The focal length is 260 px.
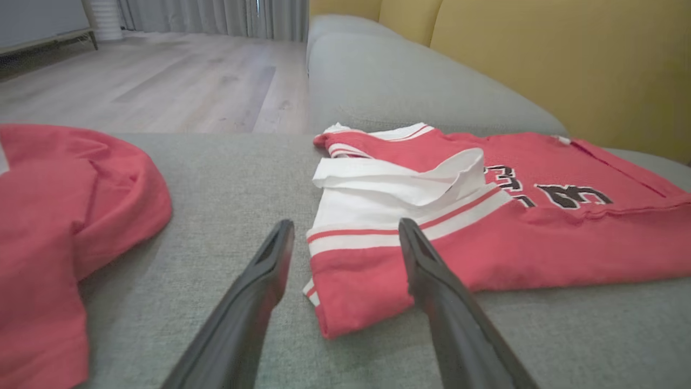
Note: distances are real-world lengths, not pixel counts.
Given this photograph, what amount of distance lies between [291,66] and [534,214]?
2243mm

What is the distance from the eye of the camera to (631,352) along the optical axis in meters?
0.133

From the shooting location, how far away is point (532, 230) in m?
0.178

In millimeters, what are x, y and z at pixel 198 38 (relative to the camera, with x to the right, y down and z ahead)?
(-1515, -1728, 2641)

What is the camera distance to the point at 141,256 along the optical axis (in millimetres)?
151

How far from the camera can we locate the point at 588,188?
0.252 m

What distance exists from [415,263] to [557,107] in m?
0.817

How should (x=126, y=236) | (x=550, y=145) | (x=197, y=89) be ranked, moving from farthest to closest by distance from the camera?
1. (x=197, y=89)
2. (x=550, y=145)
3. (x=126, y=236)

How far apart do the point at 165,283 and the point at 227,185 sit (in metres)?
0.094

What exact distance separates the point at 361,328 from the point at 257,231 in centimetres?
9.4

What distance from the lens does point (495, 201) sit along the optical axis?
186 mm

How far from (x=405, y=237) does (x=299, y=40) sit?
3.565 metres

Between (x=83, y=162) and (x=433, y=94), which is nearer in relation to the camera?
(x=83, y=162)

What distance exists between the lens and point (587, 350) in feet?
0.435

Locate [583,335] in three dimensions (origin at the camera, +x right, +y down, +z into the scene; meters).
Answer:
(0.130, 0.071, 0.138)

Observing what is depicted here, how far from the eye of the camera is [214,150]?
0.874 feet

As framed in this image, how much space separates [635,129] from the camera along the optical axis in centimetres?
52.4

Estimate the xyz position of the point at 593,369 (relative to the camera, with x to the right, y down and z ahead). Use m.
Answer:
(0.125, 0.083, 0.126)

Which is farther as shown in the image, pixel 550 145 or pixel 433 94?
pixel 433 94

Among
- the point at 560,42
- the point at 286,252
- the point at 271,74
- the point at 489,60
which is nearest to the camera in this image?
the point at 286,252

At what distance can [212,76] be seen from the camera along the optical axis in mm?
1659

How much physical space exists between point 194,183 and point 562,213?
29.0 centimetres

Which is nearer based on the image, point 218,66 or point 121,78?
point 121,78
